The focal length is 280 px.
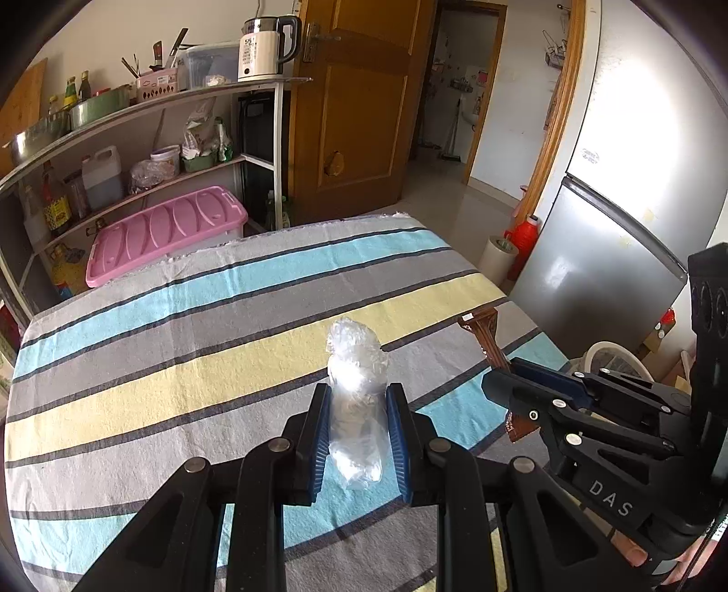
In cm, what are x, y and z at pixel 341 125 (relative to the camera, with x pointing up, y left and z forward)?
(84.6, 8.6, 101.0)

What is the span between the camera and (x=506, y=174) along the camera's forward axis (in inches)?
79.09

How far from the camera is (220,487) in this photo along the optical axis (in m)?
0.063

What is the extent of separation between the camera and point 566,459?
0.070m

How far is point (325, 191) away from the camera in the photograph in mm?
1202

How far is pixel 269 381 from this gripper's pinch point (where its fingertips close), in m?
0.087

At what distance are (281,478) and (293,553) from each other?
0.310 feet

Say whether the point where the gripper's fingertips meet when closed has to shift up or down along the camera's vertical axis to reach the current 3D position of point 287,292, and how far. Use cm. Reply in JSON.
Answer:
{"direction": "up", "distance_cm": 5.9}

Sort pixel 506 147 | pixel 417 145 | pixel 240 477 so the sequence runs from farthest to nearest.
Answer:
pixel 417 145, pixel 506 147, pixel 240 477

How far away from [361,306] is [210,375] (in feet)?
0.458

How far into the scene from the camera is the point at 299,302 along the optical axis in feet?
0.804

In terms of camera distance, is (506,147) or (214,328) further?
(506,147)

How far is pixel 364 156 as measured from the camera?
4.029 feet

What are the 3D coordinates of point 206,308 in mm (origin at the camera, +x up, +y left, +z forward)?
(9, 140, 225)

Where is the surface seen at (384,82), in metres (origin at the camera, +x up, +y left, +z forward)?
(1.118, -0.109, 0.970)

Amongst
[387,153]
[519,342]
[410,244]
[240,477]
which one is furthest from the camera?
[387,153]

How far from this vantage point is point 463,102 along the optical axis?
2670mm

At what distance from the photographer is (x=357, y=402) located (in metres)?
0.111

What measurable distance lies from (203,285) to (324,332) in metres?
0.136

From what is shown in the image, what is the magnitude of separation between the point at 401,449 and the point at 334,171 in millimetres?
1309

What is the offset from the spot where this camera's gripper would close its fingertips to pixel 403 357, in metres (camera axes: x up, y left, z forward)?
(0.004, -0.033, 0.085)

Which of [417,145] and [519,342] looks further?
[417,145]

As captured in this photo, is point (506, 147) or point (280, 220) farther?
point (506, 147)

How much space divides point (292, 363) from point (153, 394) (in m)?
0.114

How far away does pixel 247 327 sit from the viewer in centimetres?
21.7

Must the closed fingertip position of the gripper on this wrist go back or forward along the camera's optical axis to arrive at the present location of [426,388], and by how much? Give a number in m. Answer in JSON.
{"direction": "forward", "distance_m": 0.068}

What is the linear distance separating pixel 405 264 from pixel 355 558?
0.905 feet
